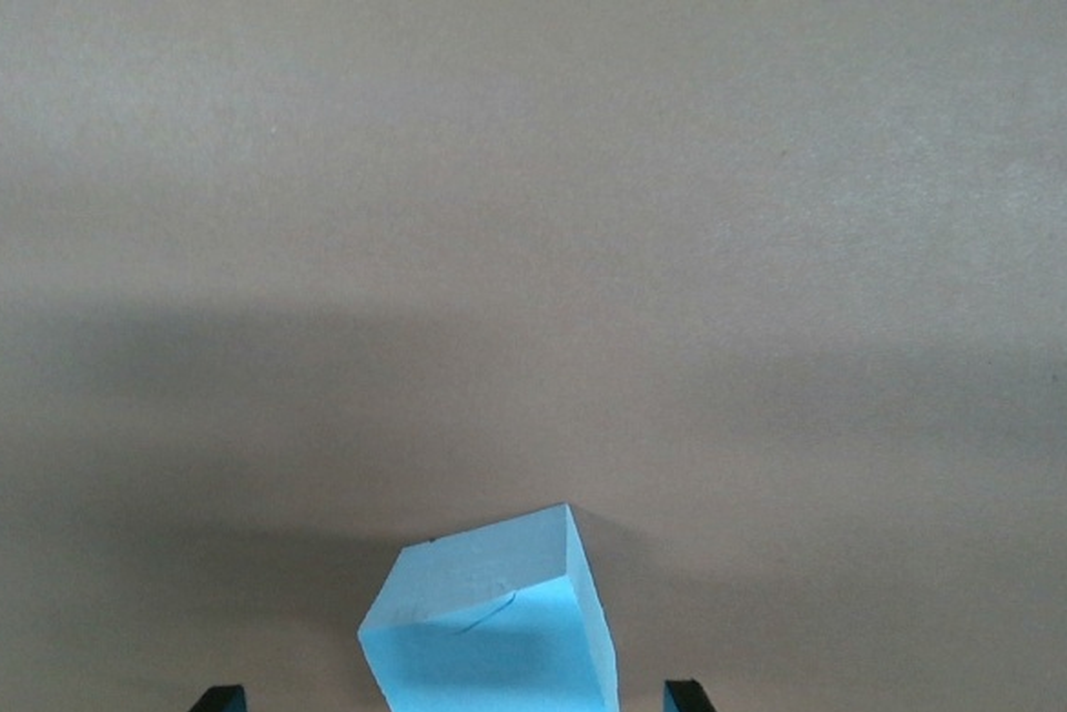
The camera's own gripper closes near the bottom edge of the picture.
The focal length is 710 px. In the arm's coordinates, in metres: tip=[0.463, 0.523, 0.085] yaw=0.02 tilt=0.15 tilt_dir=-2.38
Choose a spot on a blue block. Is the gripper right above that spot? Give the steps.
Blue block: pixel (496, 678)
Where the gripper would land: (470, 648)
Gap right in the image ≈ 0.006 m
Gap up in the image ≈ -0.009 m
Image right, in the arm's axes = (cos(yaw), sin(yaw)) = (cos(0.02), sin(0.02)) = (1.000, 0.020)
Image up, in the arm's axes = (-sin(yaw), cos(yaw)) = (-0.020, 1.000)
Move = gap right × image right + gap up × image up = 0.006 × (1.000, 0.020) + (-0.009) × (-0.020, 1.000) = (0.006, -0.009) m
Target = tip + move = (0.463, 0.523) + (0.006, -0.009) = (0.469, 0.514) m
Distance to move = √(0.006² + (-0.009)²) = 0.011 m
Lined up (within 0.02 m)? 0.011 < 0.02, so yes
